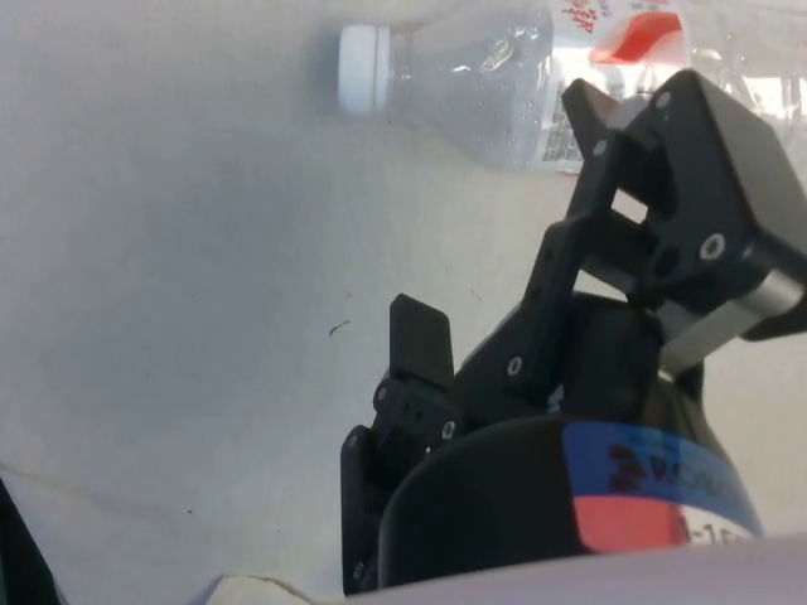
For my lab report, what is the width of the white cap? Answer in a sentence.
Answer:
I'd put it at 0.7 inches.
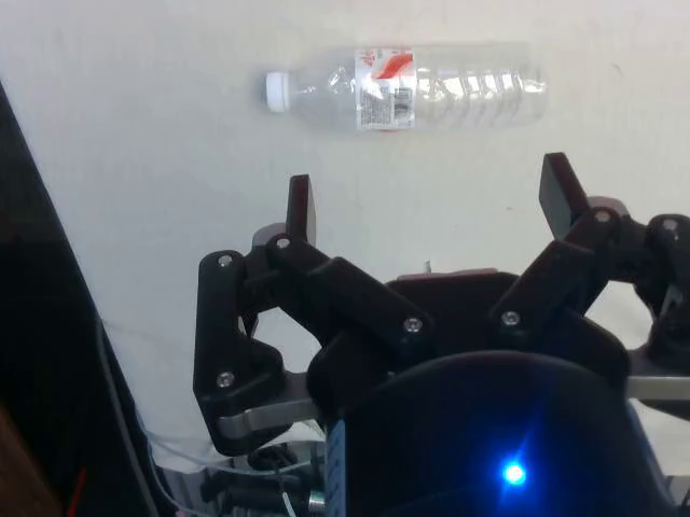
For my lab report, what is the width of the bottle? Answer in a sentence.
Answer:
I'd put it at 2.5 inches.
